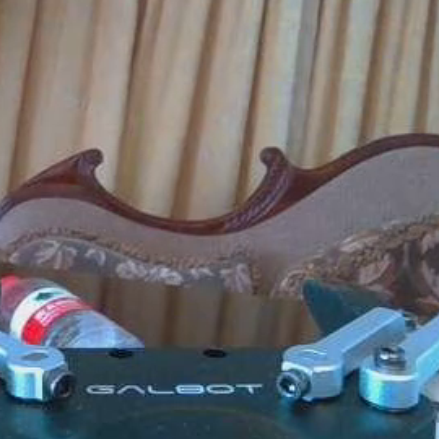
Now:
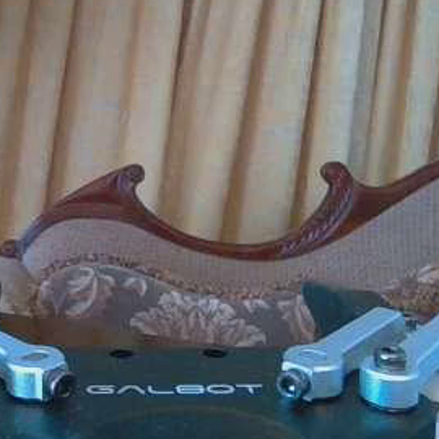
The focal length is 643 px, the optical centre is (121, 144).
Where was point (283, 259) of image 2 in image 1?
[226, 233]
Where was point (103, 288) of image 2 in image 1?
[66, 259]
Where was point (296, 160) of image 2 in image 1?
[240, 145]
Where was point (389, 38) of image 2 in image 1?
[324, 35]
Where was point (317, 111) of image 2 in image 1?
[260, 101]
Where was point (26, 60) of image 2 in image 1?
out of view
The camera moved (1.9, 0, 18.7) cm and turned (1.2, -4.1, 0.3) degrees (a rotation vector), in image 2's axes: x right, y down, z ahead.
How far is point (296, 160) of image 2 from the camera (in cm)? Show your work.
Match in image 1: (240, 145)
Lens distortion: small
Without the rotation = (240, 145) rotated by (-1.2, 4.1, -0.3) degrees = (288, 158)
Shift in x = 288 − 296 = -8 px, too small to triangulate
Estimated depth ≈ 226.8 cm
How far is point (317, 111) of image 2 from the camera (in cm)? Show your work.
Match in image 1: (260, 101)
Lens distortion: small
Without the rotation = (260, 101) rotated by (-1.2, 4.1, -0.3) degrees = (309, 113)
Shift in x = 309 − 317 = -8 px, too small to triangulate
Estimated depth ≈ 227.1 cm
